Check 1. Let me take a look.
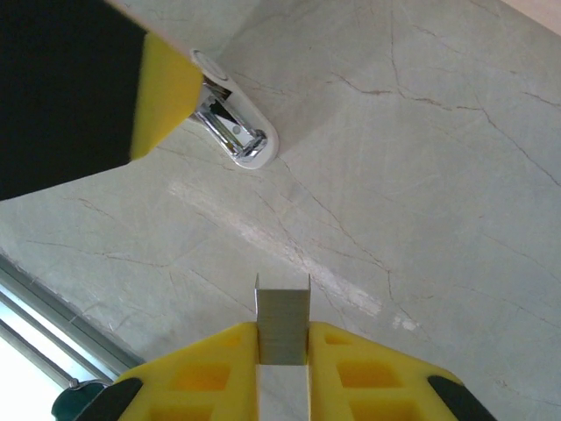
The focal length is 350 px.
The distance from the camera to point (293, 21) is 16.7 cm.
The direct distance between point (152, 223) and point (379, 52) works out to 16.8 cm.
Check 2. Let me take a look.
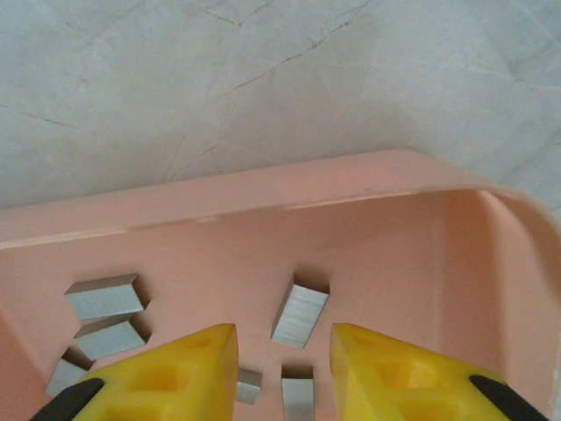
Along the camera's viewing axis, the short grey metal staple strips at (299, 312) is 11.5 cm out.
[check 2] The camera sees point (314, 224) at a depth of 10.5 cm.
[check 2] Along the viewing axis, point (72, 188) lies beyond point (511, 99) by 2.2 cm.
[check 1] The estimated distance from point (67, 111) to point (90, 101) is 0.6 cm.
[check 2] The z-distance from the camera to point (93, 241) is 11.5 cm.
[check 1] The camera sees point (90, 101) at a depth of 8.2 cm.
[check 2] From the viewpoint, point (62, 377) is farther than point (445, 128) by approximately 5.1 cm.
